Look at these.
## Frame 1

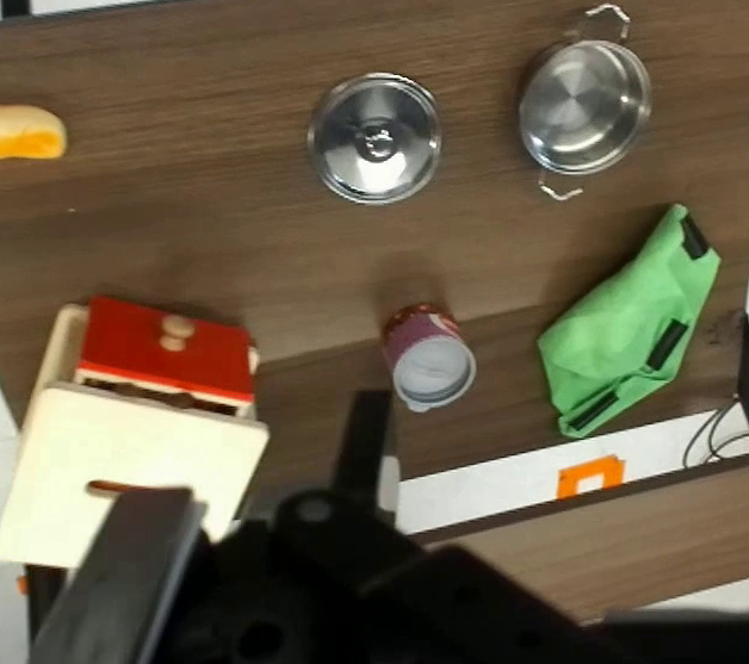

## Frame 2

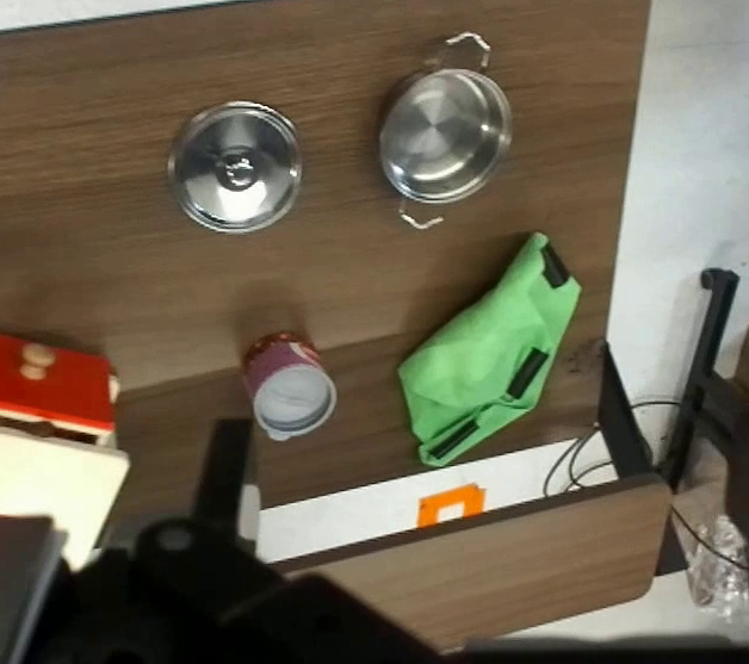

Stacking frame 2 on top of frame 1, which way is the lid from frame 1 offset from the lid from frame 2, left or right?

right

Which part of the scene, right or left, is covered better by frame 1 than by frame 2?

left

